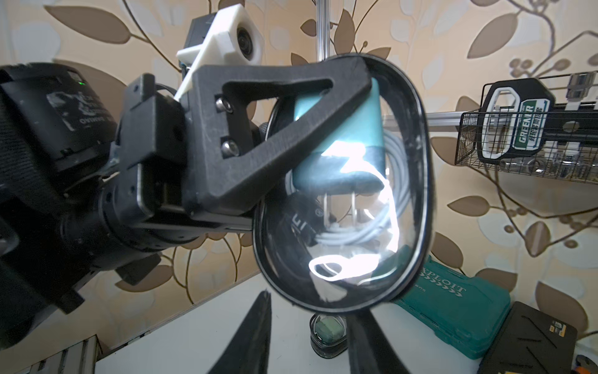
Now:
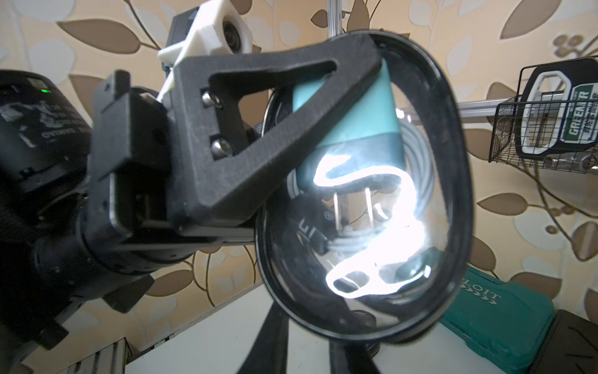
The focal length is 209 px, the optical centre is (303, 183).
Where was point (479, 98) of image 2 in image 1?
[449, 110]
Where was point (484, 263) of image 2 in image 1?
[453, 261]
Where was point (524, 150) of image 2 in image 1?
[484, 154]
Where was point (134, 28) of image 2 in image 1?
[124, 19]
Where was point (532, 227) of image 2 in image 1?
[493, 226]
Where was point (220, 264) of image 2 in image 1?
[201, 261]
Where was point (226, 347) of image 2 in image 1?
[205, 342]
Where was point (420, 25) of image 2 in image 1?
[400, 41]
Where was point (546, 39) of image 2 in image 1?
[504, 61]
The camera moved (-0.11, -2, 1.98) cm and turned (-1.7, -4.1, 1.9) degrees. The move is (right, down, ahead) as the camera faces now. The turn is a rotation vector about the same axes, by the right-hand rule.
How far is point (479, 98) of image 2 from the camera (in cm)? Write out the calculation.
In image 1: (449, 110)
Lens distortion: small, but non-square pixels can throw off triangulation
Estimated depth: about 46.5 cm
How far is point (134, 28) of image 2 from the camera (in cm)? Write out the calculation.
In image 1: (124, 19)
Lens distortion: small, but non-square pixels can throw off triangulation
Estimated depth: about 41.6 cm
